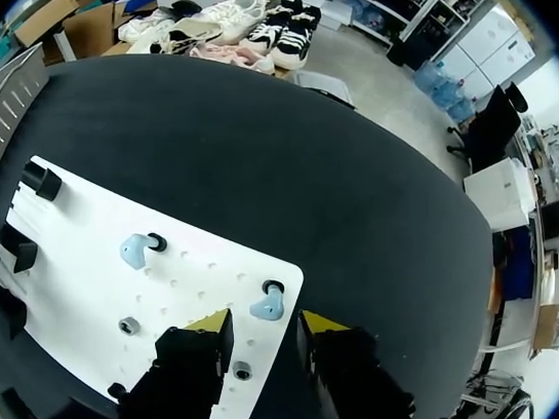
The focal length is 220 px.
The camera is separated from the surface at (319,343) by 8 centimeters.
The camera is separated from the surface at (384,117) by 141 centimeters.
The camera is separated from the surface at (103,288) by 10 centimeters.
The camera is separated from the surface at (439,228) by 21 centimeters.
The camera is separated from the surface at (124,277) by 11 centimeters.
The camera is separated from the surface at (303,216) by 16 centimeters.
